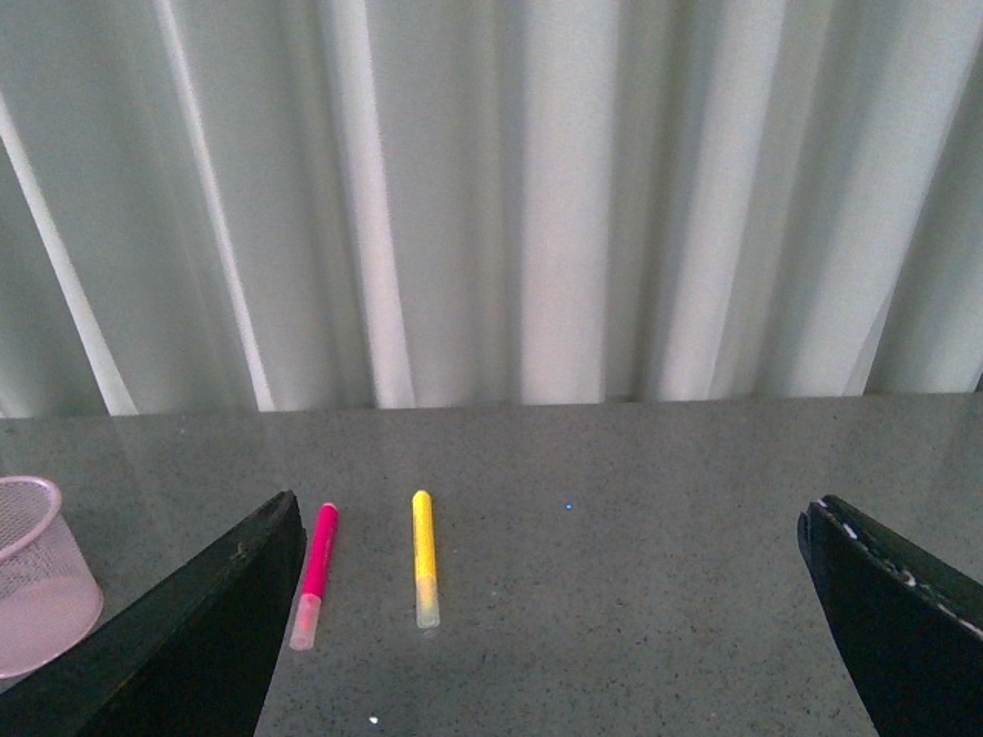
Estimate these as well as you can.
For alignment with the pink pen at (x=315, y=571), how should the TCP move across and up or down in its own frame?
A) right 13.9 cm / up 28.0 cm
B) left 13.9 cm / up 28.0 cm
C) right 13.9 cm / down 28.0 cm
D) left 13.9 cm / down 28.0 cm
D
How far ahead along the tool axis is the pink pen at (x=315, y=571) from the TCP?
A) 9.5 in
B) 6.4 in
A
